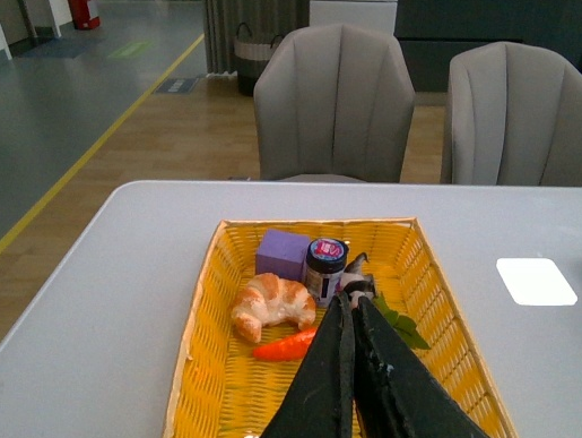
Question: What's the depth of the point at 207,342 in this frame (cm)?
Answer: 47.1 cm

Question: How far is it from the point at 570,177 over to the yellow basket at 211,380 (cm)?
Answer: 117.9 cm

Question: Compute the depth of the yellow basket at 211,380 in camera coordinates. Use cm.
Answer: 44.8 cm

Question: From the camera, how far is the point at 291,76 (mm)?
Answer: 1281 mm

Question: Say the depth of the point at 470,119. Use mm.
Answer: 1116 mm

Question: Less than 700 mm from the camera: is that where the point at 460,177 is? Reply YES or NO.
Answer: NO

